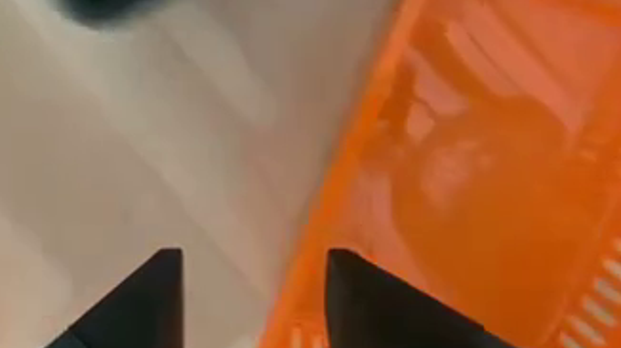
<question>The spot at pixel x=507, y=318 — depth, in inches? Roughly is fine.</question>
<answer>9</answer>
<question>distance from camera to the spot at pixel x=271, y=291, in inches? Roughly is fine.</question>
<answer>8</answer>
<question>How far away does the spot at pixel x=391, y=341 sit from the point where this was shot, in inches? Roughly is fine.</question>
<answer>3</answer>
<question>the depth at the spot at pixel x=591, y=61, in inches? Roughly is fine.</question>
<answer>8</answer>
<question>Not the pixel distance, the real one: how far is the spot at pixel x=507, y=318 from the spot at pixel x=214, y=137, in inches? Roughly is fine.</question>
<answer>5</answer>
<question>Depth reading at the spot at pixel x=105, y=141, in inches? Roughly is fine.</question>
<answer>8</answer>
